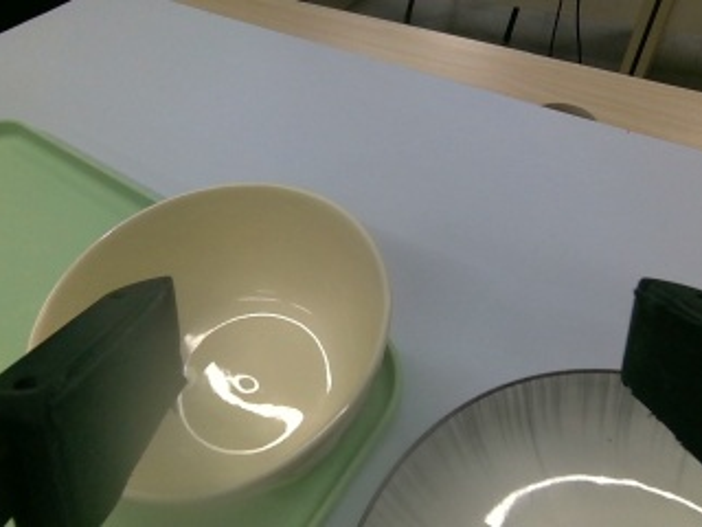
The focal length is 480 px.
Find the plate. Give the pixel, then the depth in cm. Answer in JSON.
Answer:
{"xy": [538, 462], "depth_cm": 16.7}

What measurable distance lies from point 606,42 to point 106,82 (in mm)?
1319

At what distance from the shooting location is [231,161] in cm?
31.2

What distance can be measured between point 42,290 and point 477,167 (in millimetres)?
250

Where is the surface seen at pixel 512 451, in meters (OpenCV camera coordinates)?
(0.057, 0.066, 0.167)

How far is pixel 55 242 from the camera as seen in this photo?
0.275 m

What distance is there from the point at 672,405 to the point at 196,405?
0.569 ft

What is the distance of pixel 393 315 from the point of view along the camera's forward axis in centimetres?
22.2

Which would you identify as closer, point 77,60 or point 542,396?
point 542,396

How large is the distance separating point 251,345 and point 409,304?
0.247 feet

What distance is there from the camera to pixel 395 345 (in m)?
0.212

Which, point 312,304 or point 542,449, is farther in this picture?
point 312,304

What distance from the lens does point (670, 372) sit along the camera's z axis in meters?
0.080

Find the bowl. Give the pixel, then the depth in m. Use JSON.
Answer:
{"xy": [222, 339], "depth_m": 0.220}

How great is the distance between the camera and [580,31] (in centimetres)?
128.4

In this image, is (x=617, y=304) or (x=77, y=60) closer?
(x=617, y=304)

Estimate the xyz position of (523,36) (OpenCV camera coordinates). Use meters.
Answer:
(0.507, -0.668, 1.388)

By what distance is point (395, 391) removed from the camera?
18.7 centimetres

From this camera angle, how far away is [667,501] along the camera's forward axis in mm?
159
